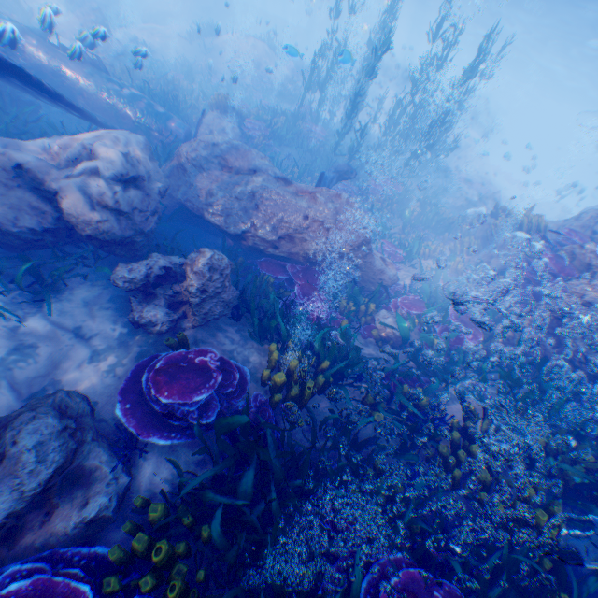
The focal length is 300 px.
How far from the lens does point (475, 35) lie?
37.6 metres

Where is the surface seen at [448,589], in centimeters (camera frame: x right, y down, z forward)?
(157, 304, 313)

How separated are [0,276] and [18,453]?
13.2ft

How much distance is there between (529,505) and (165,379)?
522cm

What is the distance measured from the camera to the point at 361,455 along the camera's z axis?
191 inches

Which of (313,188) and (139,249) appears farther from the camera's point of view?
(313,188)

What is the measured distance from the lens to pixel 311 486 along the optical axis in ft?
13.3

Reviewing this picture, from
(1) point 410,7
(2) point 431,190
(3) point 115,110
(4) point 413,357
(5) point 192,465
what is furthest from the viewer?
(1) point 410,7

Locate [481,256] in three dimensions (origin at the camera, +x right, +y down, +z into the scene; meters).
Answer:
(6.47, -1.51, 10.59)

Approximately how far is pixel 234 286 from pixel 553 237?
1070 centimetres

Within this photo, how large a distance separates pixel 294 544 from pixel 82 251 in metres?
6.29

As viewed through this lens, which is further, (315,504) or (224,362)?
(224,362)

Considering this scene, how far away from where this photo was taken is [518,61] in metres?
40.1

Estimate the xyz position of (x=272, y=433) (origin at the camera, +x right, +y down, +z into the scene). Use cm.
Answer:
(-40, 202, 451)

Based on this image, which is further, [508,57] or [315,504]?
[508,57]

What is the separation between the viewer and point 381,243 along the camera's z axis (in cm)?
1151

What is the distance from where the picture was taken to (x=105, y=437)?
416 cm

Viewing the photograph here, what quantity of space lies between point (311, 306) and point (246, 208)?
10.3 feet

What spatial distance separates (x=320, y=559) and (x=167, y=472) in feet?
7.31

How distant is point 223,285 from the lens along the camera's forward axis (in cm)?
570

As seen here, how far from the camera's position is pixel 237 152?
27.3 feet

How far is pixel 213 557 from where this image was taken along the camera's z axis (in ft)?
11.0

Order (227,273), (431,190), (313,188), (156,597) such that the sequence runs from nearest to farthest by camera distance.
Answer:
1. (156,597)
2. (227,273)
3. (313,188)
4. (431,190)
